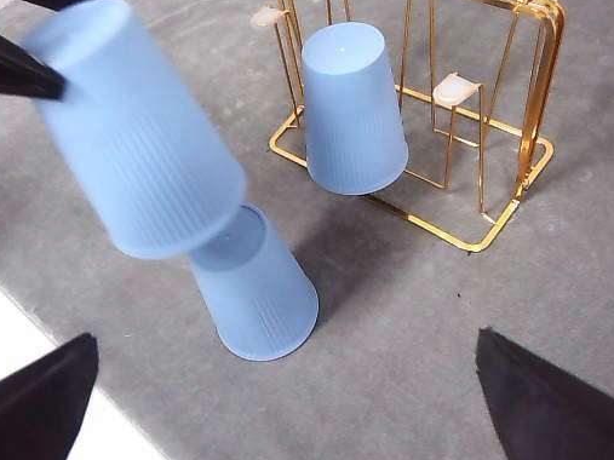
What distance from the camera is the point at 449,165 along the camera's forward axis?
1.578 ft

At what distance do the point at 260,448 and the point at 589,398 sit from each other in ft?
1.043

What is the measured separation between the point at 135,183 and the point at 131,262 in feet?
0.913

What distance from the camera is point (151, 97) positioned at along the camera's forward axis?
21.3 centimetres

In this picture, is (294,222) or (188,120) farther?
(294,222)

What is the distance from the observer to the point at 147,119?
21.4cm

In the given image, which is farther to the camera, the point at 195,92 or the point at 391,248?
the point at 195,92

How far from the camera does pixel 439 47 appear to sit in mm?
569

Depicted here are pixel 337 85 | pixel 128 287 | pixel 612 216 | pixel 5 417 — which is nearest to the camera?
pixel 5 417

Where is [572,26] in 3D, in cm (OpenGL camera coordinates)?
(26.2, 20.2, -54.8)

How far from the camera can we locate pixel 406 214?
0.459m

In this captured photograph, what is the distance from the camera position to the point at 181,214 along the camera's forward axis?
24.1 centimetres

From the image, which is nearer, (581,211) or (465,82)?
(465,82)

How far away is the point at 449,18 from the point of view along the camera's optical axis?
1.938ft

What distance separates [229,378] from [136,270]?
0.459ft

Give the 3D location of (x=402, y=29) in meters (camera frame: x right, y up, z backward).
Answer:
(0.104, 0.219, -0.596)

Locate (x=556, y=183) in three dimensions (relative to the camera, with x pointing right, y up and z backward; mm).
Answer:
(202, 38, -451)

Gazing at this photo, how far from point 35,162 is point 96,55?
450mm

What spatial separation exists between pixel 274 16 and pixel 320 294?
0.711 feet

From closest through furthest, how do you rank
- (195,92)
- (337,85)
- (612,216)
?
1. (337,85)
2. (612,216)
3. (195,92)

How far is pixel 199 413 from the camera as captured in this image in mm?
396

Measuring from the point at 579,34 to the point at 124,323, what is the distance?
1.652 feet

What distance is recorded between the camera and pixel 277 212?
1.599ft
